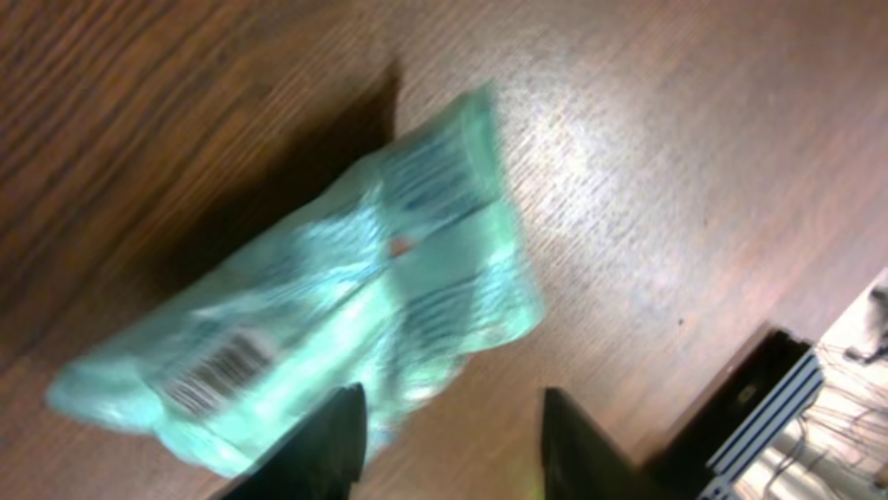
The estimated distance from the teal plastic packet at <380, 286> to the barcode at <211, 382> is five centimetres.
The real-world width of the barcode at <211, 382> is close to one centimetre.
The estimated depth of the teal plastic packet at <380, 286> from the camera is thirteen centimetres.
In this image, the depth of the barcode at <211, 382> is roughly eleven centimetres.
